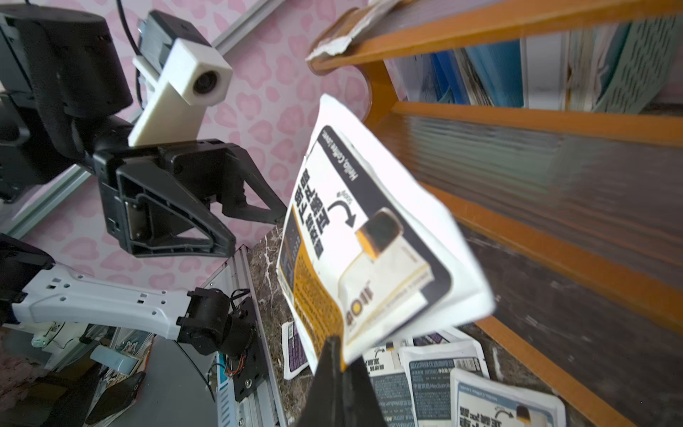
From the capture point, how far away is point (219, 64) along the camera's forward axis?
14.7cm

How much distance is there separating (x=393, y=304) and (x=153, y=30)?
7.45 inches

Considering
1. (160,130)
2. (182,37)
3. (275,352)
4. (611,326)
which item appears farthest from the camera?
(275,352)

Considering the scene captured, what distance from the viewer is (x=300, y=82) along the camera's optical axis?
660 mm

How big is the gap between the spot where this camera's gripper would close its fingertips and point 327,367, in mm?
21

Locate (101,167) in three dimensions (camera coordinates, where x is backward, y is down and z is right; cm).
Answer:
(-15.0, -2.7, -15.0)

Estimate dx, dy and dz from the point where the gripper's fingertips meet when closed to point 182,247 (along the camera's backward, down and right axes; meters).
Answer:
(-0.069, -0.029, -0.108)

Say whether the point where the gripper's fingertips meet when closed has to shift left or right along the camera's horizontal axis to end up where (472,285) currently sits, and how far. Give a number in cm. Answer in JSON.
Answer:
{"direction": "right", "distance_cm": 3.2}

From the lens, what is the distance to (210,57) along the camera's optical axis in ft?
0.47

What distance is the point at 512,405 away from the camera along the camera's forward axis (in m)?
0.23

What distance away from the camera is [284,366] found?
41.6 cm

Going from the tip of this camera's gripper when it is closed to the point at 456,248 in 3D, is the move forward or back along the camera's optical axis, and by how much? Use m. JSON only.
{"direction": "back", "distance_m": 0.033}

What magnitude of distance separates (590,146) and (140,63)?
0.35 meters

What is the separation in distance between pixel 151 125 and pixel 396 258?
0.18 metres

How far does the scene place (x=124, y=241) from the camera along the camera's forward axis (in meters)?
0.17

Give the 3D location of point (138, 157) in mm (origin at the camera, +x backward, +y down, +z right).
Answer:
(-158, -35, -133)

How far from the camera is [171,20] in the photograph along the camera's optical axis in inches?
5.57

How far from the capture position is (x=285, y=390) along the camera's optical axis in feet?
1.30

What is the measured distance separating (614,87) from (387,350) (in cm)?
42.6

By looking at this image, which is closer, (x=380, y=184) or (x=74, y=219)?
(x=380, y=184)

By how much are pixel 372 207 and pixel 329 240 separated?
0.082ft

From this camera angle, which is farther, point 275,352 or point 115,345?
point 115,345

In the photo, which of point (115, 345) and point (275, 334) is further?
point (115, 345)

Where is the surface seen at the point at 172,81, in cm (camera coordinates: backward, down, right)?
(-14.4, -7.5, -10.1)

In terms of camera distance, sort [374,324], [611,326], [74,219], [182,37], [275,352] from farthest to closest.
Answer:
[74,219] → [275,352] → [611,326] → [182,37] → [374,324]

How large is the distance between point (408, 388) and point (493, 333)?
11.8 centimetres

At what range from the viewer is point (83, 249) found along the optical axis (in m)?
0.58
